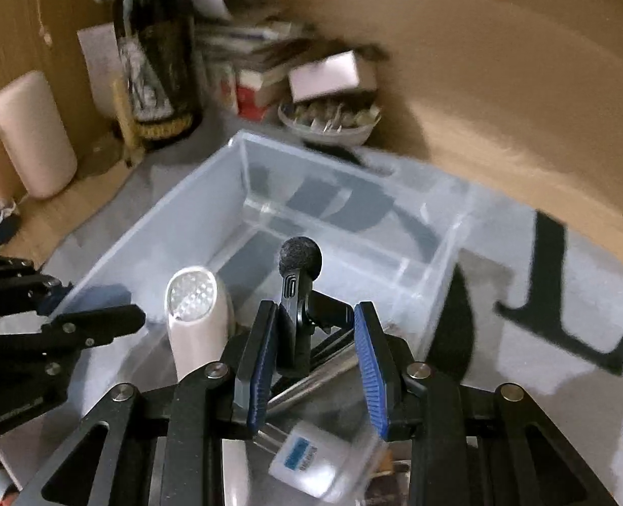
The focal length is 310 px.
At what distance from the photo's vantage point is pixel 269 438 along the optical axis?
15.5 cm

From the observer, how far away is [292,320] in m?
0.117

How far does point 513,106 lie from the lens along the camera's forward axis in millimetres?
247

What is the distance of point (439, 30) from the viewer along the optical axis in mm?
235

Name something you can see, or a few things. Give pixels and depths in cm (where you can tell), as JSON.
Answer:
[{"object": "small black clip microphone", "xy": [297, 290], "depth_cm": 12.4}, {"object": "cream cylinder", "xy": [30, 137]}]

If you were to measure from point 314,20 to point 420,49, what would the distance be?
5.15 inches

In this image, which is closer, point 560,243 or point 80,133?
point 560,243

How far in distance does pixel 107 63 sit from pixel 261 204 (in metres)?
0.302

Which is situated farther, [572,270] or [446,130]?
[446,130]

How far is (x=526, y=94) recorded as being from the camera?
230mm

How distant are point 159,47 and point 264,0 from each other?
7.20 inches

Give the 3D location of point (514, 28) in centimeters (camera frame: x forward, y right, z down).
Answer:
(18.9, 19.5, -21.0)

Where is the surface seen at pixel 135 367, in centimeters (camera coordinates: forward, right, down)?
(17.5, -11.8, 7.9)

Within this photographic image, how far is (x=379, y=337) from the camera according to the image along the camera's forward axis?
9.3cm

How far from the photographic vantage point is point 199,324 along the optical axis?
160 millimetres

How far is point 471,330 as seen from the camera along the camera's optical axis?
0.200 metres

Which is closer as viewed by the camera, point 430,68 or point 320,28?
point 430,68
